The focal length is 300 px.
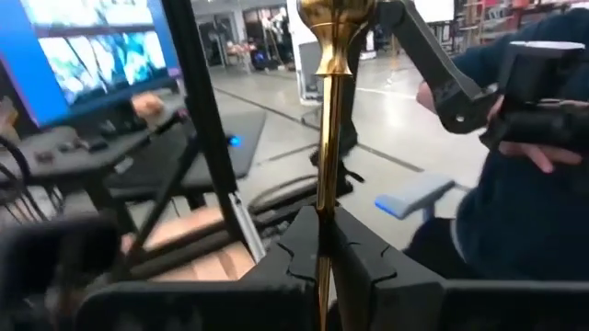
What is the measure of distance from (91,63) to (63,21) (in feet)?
0.346

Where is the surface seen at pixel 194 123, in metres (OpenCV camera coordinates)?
(-0.163, -0.071, 0.474)

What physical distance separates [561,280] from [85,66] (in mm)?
1096

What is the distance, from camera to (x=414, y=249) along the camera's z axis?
705mm

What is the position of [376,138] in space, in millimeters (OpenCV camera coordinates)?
(803, -301, 3002)

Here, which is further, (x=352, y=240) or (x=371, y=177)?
(x=371, y=177)

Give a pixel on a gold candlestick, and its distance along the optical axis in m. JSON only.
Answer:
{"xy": [324, 184], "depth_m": 0.098}

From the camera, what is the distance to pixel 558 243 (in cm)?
45.7

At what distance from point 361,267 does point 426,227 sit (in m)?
0.775

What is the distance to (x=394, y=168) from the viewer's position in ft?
7.907

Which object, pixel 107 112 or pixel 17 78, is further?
pixel 107 112

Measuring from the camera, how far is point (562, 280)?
0.456 metres

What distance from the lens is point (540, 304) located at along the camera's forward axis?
0.118 ft

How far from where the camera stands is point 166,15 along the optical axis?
415 mm

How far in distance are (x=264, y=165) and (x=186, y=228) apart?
2.269 metres

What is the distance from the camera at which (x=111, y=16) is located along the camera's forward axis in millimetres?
849

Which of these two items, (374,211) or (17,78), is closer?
(17,78)

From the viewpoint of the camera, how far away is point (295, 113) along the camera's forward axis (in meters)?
4.006
